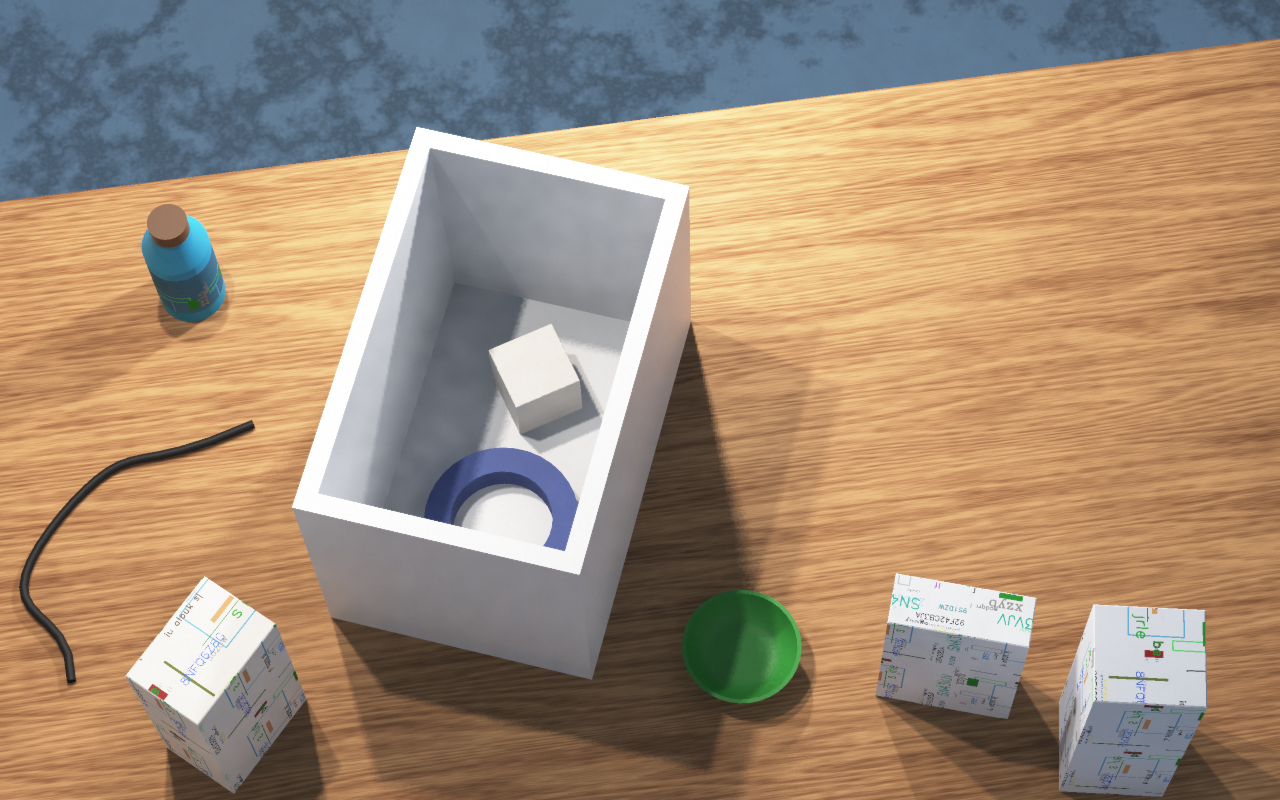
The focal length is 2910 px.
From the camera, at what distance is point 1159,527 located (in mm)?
2173

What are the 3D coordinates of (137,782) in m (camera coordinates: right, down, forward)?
(-0.364, 0.277, 2.111)

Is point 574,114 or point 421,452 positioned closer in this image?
point 421,452

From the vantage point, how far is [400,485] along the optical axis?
7.209 feet

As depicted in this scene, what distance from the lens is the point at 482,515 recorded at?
2186 mm

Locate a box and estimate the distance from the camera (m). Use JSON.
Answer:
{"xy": [1132, 699], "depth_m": 1.902}

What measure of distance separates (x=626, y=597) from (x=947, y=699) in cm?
24.9

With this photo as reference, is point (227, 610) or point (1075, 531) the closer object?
point (227, 610)

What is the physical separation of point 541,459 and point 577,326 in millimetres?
126

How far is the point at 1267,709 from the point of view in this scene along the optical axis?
2114 mm

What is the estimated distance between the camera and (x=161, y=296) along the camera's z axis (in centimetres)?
223.7

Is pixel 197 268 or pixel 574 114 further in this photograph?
pixel 574 114

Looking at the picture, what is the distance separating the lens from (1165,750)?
6.525 feet

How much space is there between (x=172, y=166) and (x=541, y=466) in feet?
3.812

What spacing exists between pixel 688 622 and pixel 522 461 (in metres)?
0.177

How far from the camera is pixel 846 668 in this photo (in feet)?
7.002

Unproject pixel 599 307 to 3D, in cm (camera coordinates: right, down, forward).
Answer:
(-3.1, -7.1, 223.9)

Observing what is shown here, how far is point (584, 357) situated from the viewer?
88.07 inches
